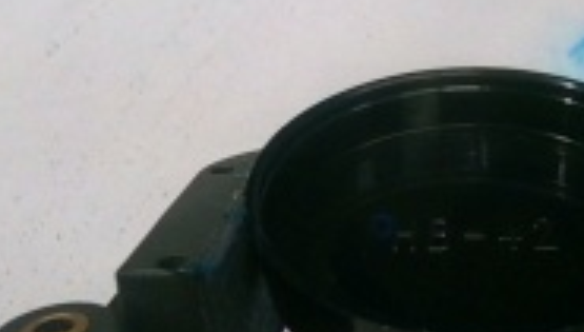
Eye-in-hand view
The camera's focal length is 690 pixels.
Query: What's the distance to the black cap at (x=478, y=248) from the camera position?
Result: 0.097m
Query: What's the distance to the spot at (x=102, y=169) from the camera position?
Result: 0.187m
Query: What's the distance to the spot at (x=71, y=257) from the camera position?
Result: 0.174m
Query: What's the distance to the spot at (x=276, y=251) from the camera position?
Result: 0.087m
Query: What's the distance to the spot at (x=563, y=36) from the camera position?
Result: 0.167m
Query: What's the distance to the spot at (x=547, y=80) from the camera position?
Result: 0.100m
